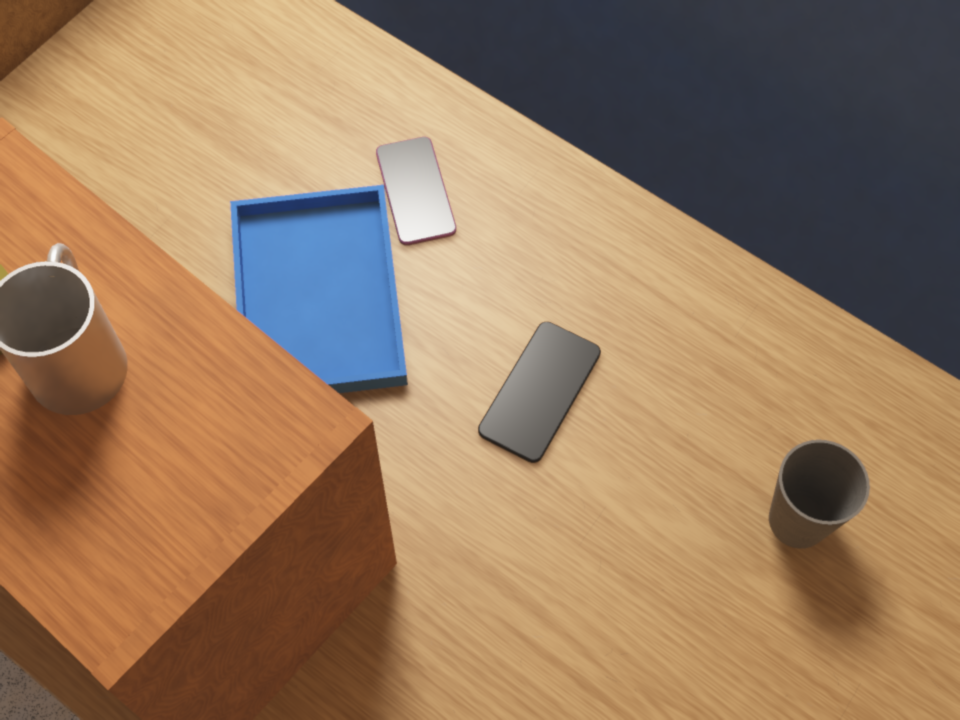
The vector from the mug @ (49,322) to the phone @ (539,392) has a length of 1.9 feet.
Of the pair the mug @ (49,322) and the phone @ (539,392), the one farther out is the phone.
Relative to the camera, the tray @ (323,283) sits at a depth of 4.9 feet.
